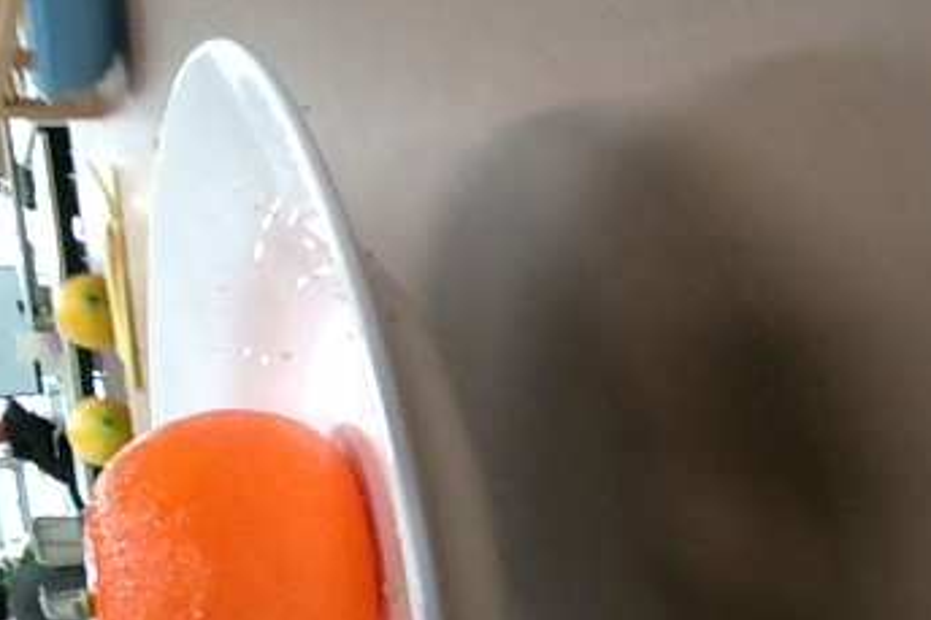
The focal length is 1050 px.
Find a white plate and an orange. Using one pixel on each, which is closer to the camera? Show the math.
White plate: pixel (269, 315), depth ≈ 25.7 cm
Orange: pixel (225, 523), depth ≈ 20.7 cm
Depths: 20.7 < 25.7
Answer: orange
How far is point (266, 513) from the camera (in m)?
0.21
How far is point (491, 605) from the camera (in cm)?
14.1
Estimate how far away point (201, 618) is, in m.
0.20
